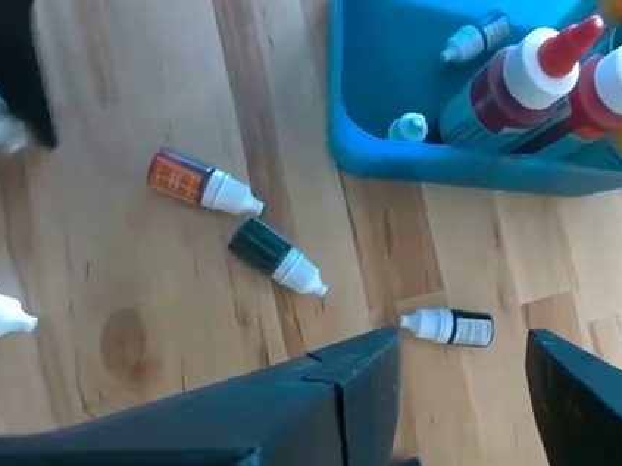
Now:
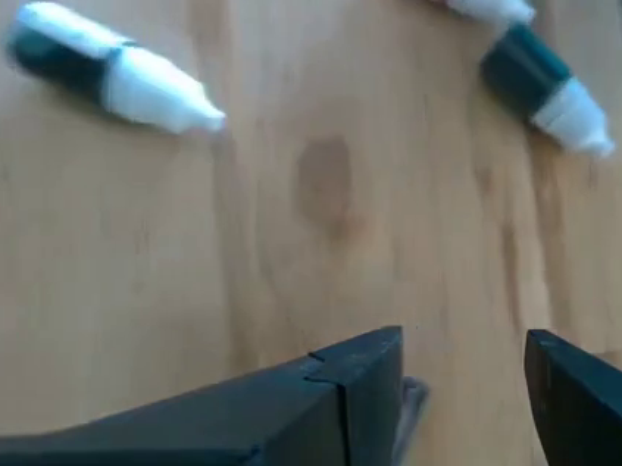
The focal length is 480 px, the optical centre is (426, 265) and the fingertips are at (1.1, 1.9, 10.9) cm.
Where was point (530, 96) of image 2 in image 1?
[267, 263]
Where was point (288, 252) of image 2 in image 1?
[103, 392]
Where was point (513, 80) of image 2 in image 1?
[253, 254]
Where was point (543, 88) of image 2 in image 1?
[274, 258]
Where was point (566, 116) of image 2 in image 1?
[292, 274]
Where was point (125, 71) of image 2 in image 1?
out of view
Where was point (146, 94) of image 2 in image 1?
out of view
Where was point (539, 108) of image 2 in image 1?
[274, 270]
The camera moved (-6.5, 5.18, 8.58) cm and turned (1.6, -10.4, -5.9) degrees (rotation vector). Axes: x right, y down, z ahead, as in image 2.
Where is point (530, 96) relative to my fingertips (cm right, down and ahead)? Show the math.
Same point in image 1: (267, 263)
Lens distortion: small
Corrected for the turn = (267, 263) rotated by (-1.6, 10.4, 5.9) degrees = (359, 265)
Parallax in x = 359 - 530 = -171 px
Pixels from centre = 359 - 426 = -67 px
Depth = (focal length × move right - pixels from centre × move ahead) / parallax = (480 × (-6.5) - (-67) × 8.58) / (-171) = (-3120 - (-574.86)) / (-171) = -2545.14 / (-171) = 14.9 cm
Right of the camera = (x - centre x) × depth / focal length = (530 - 426) × 14.9 / 480 = 3.2 cm
Down from the camera = (y - centre y) × depth / focal length = (96 - 265) × 14.9 / 480 = -5.2 cm
From the fingertips = (right, down, depth) - fingertips = (3.2, -5.2, 14.9) - (1.1, 1.9, 10.9) = (2.1, -7.1, 4.0) cm
Is that point where the fingertips would close? no
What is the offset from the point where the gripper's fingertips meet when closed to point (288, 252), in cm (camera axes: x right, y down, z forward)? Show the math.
Same point in image 1: (103, 392)
Lens distortion: small
Corrected for the turn = (103, 392) rotated by (-1.6, 10.4, 5.9) degrees = (205, 367)
Parallax in y = 367 - 252 = 115 px
Pixels from centre = 367 - 265 = 102 px
Depth = (focal length × move down - pixels from centre × move ahead) / parallax = (480 × 5.18 - 102 × 8.58) / 115 = (2486.4 - 875.16) / 115 = 1611.24 / 115 = 14.0 cm
Right of the camera = (x - centre x) × depth / focal length = (288 - 426) × 14.0 / 480 = -4.0 cm
Down from the camera = (y - centre y) × depth / focal length = (252 - 265) × 14.0 / 480 = -0.4 cm
From the fingertips = (right, down, depth) - fingertips = (-4.0, -0.4, 14.0) - (1.1, 1.9, 10.9) = (-5.1, -2.3, 3.1) cm
Is that point where the fingertips would close? no
